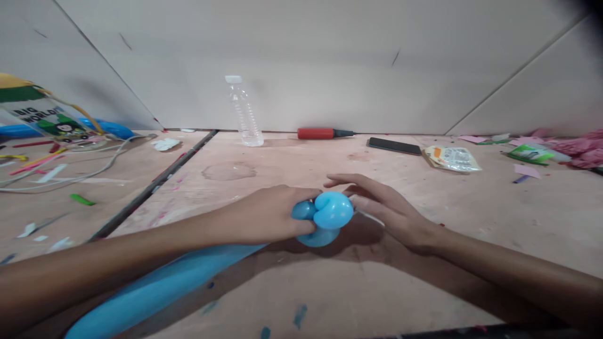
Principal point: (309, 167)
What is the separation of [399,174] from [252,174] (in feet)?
1.21

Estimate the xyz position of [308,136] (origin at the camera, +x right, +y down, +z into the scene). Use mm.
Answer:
(-3, -140, 514)

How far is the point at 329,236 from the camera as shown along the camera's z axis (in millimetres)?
198

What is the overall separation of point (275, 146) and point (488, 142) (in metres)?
0.83

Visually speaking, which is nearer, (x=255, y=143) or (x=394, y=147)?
(x=255, y=143)

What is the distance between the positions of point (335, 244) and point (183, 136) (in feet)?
1.99

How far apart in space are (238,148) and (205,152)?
8.9cm

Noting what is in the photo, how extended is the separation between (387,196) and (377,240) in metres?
0.11

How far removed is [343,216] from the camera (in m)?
0.18

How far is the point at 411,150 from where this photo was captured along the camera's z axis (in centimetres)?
50.8

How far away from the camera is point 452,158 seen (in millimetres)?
463

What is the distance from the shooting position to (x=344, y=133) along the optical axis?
53.3cm

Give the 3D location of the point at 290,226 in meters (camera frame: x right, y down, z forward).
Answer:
(-0.019, 0.082, 0.158)

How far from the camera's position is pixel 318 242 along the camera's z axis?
7.93 inches

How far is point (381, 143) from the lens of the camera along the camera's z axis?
537 millimetres

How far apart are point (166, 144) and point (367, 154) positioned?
58.8 cm

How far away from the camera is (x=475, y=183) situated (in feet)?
1.29

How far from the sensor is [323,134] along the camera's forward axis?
51.5 cm

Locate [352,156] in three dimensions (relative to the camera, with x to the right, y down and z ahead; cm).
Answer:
(13.0, -4.4, 45.4)
